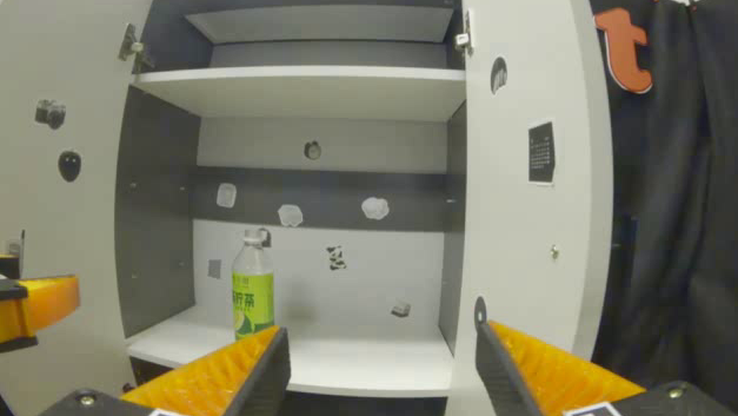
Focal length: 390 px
The 3D distance between the point at (446, 172) and the point at (72, 78) comes to 61.9 centimetres.
The camera sees the point at (121, 341) at a depth of 42.0 centimetres.
The photo places the point at (631, 140) at a depth of 77.7 centimetres.
The range from the camera to the point at (293, 283) is 70.6 centimetres.
The difference in camera distance, the point at (72, 78) minus the point at (227, 408), is 20.7 centimetres.
The distance between the camera and the point at (446, 172) comes out to 68.7 centimetres.
The point at (243, 357) appears at a camera distance of 12.1 centimetres.
The direct distance between the point at (293, 283) and the point at (227, 408) works out to 63.4 centimetres.
